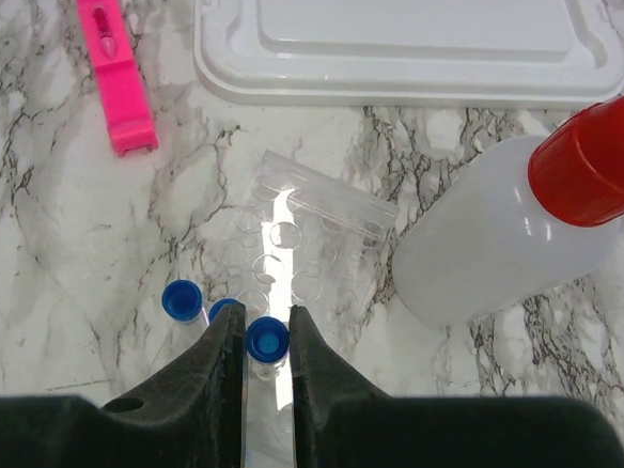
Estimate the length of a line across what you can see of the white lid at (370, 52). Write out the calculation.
Physical span ≈ 28.5 cm
Opposite edges: (195, 52), (621, 52)
Apparent span = 621 − 195 = 426 px
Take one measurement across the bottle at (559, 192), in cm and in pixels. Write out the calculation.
Physical span ≈ 5.2 cm
Opposite edges: (535, 137), (594, 268)
Apparent span = √((594 − 535)² + (268 − 137)²) = 144 px
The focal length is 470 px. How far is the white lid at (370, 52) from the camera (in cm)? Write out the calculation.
Depth = focal length × physical span / apparent span = 470 × 28.5 / 426 = 31.4 cm
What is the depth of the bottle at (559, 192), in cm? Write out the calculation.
Depth = focal length × physical span / apparent span = 470 × 5.2 / 144 = 17.0 cm
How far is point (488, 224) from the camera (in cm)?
16.7
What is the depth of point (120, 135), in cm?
25.2
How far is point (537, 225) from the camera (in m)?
0.15
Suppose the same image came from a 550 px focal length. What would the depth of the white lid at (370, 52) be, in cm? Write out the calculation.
Depth = focal length × physical span / apparent span = 550 × 28.5 / 426 = 36.8 cm
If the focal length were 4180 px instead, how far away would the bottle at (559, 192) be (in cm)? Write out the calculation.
Depth = focal length × physical span / apparent span = 4180 × 5.2 / 144 = 150.9 cm
